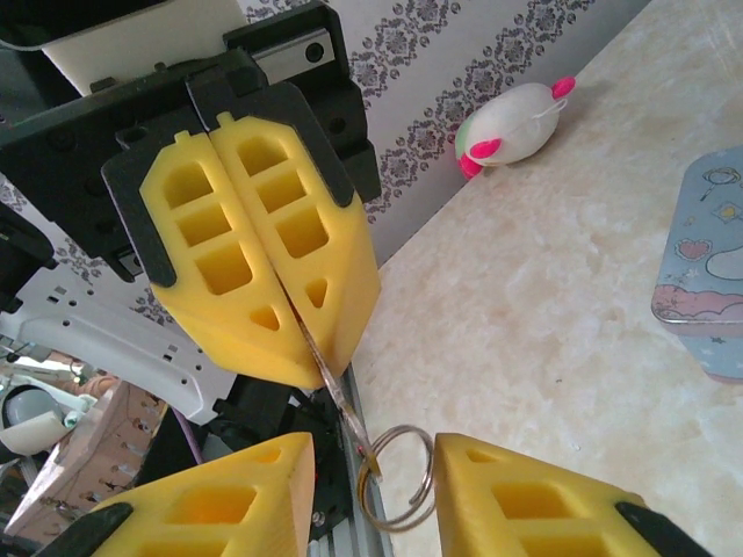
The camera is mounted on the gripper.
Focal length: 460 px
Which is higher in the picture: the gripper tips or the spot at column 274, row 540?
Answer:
the gripper tips
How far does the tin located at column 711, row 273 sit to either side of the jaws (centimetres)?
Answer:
right: 18.5 centimetres
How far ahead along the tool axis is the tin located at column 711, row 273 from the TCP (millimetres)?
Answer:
154 millimetres
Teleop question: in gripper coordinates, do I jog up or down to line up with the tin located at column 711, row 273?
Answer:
down
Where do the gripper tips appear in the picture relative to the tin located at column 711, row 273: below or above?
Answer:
below
